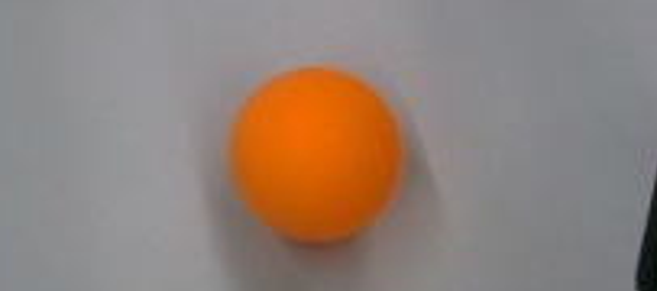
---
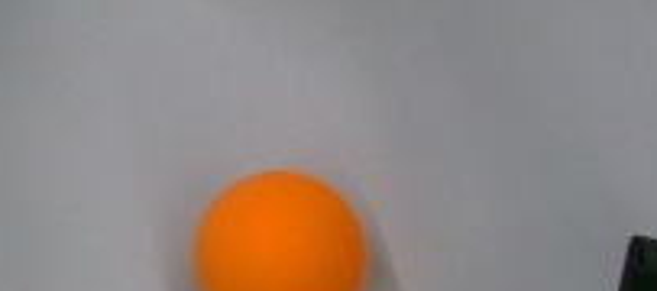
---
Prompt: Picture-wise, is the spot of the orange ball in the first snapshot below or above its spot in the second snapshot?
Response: above

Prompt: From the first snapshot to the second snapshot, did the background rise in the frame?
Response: no

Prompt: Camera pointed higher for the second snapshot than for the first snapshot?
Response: yes

